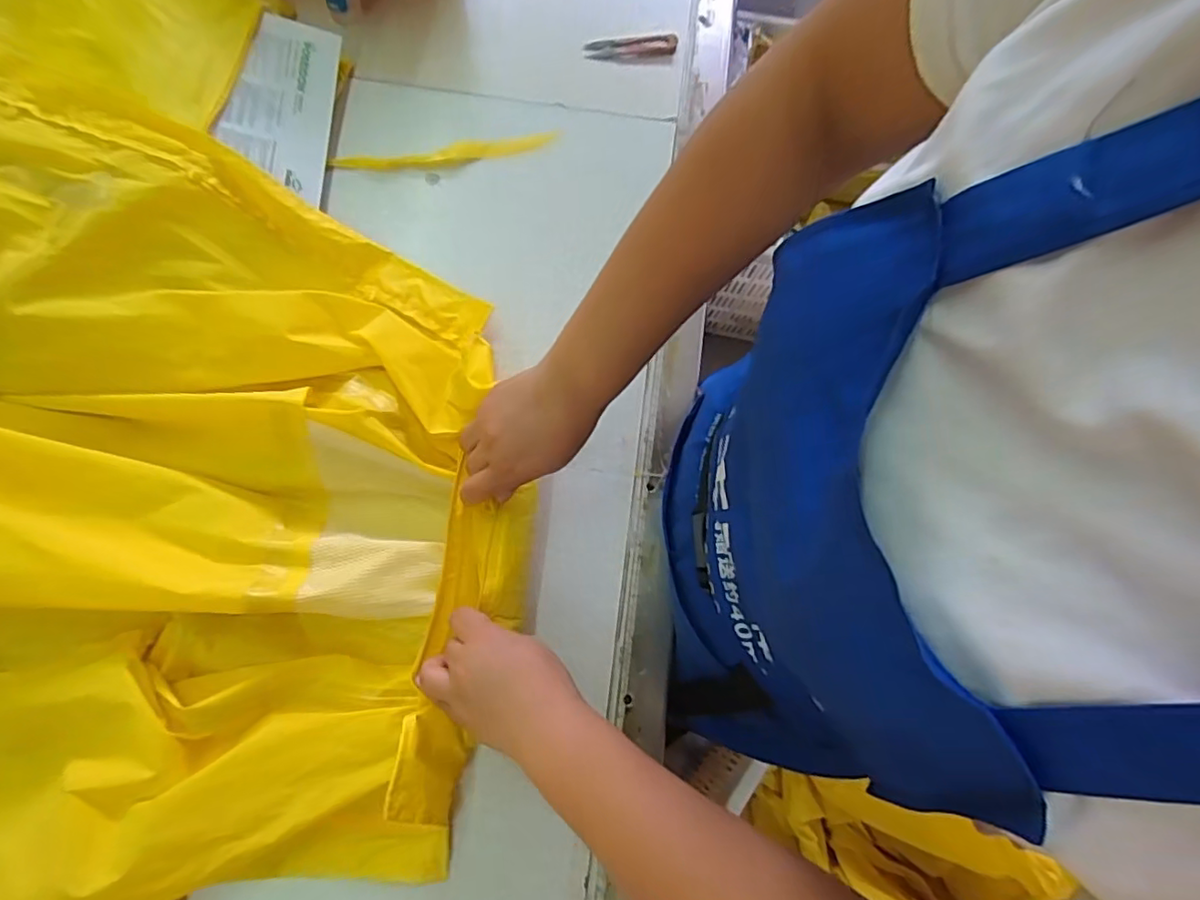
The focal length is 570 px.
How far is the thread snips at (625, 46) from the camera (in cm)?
66.4
